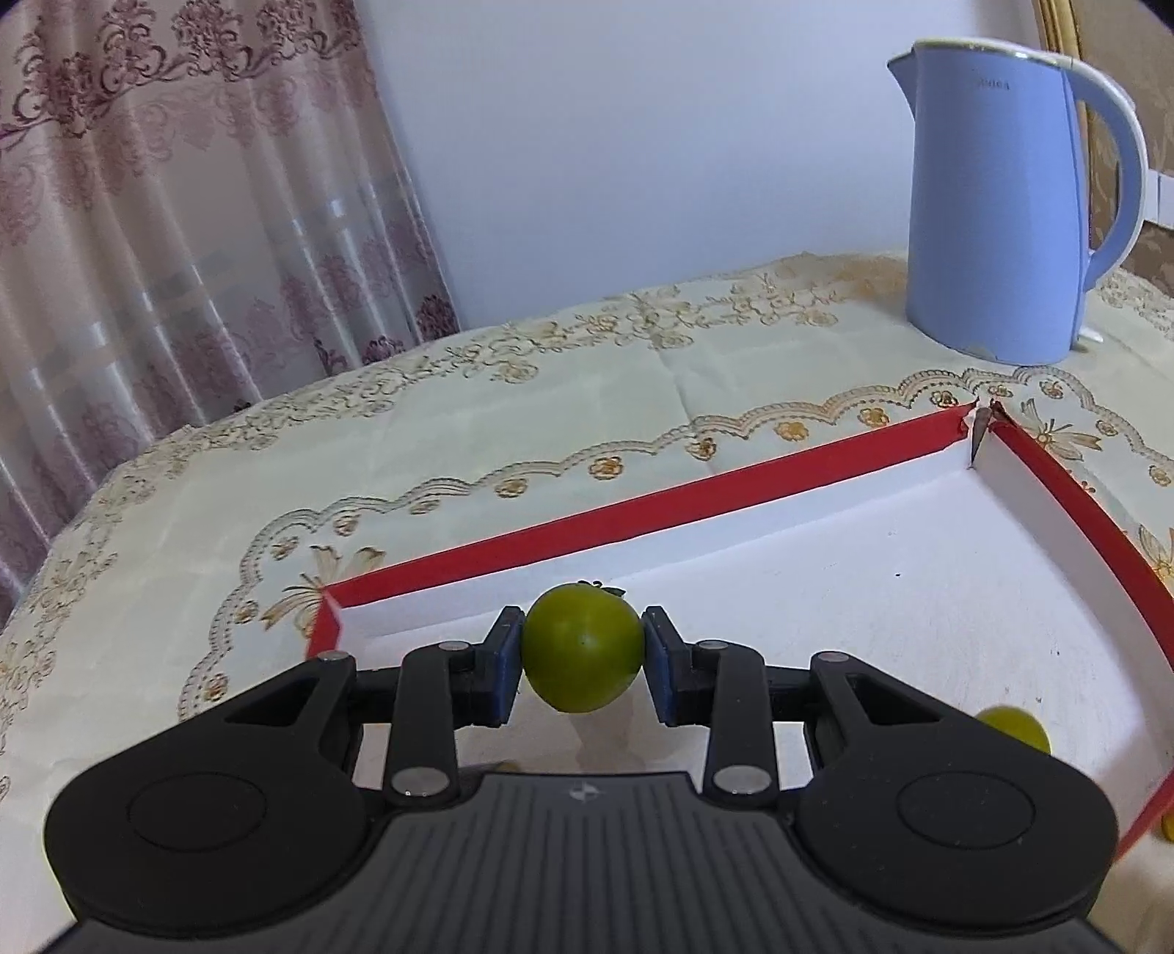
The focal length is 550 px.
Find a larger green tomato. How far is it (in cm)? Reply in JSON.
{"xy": [580, 634], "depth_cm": 12.8}
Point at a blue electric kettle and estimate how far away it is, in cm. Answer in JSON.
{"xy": [1004, 266], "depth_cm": 26.2}
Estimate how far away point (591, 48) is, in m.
0.75
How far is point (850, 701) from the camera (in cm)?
7.3
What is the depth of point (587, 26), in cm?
72.3
